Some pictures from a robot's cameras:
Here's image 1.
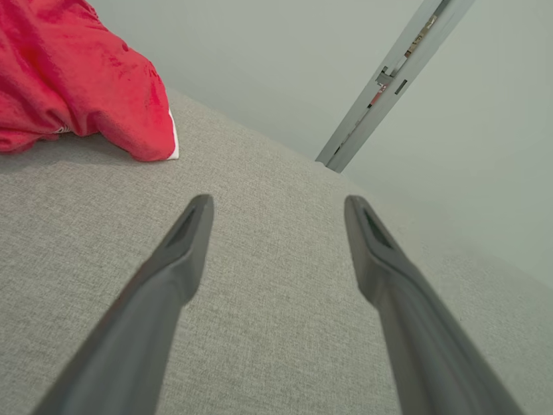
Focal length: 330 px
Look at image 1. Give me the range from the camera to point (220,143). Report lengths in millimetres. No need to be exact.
Somewhere near 367 mm.
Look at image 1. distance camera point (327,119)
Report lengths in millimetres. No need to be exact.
Around 723 mm.
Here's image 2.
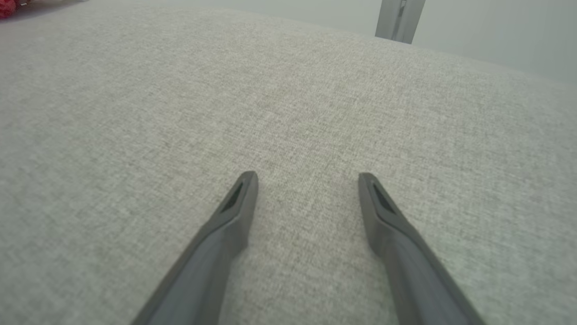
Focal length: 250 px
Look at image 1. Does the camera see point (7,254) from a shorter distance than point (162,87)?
Yes.
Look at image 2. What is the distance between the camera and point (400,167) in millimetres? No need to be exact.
Estimated at 112 mm.
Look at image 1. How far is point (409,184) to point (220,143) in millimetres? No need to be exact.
Around 599 mm.
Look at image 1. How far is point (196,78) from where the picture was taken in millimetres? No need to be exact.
Roughly 681 mm.
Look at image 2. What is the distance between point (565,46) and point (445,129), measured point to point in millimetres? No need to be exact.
Around 476 mm, point to point.
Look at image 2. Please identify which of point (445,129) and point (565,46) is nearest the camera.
Point (445,129) is in front.
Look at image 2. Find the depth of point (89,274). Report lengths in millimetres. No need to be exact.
The depth is 86 mm.
